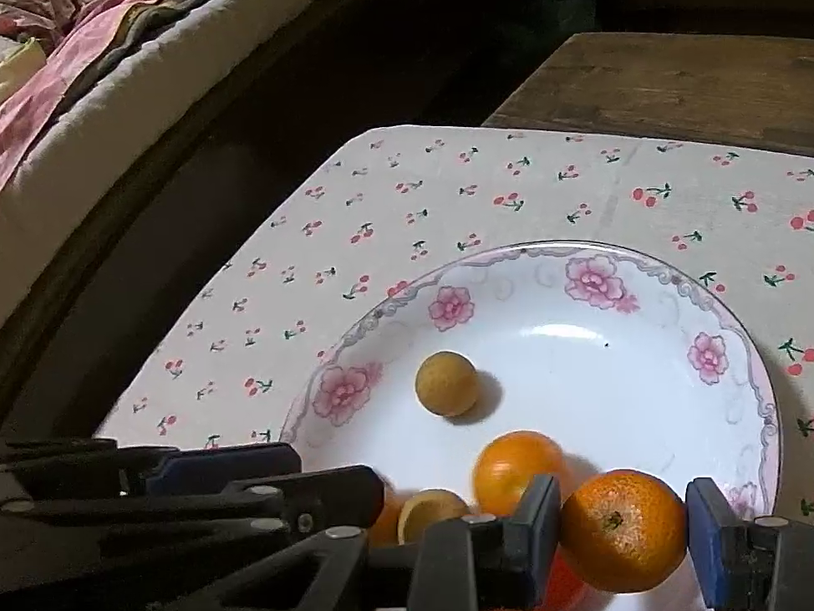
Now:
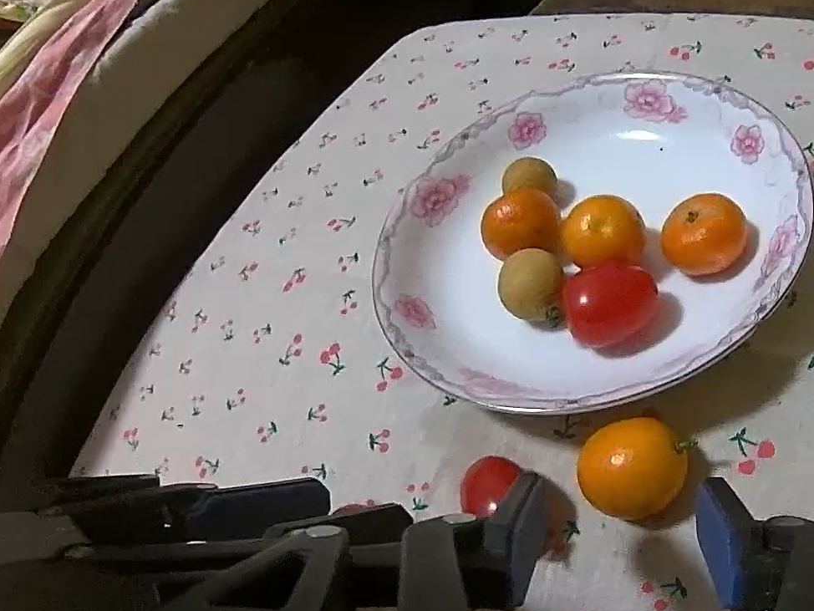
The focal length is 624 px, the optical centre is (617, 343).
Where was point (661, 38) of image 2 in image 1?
[624, 175]
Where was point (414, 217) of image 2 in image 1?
[318, 416]
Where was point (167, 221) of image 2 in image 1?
[96, 343]
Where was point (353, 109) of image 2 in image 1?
[287, 231]
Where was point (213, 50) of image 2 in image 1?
[146, 150]
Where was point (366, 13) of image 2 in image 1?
[320, 102]
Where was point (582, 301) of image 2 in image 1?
hidden
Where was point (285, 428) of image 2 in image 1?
out of view
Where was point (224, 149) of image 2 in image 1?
[156, 262]
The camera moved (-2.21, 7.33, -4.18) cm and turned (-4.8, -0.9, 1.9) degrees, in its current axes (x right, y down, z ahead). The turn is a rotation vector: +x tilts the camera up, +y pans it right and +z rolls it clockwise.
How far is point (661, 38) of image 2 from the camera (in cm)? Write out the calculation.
Same point in image 1: (624, 175)
Lens distortion: too large to triangulate
Estimated depth ≈ 35.1 cm
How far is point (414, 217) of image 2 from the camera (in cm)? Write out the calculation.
Same point in image 1: (318, 416)
Lens distortion: too large to triangulate
Estimated depth ≈ 27.6 cm
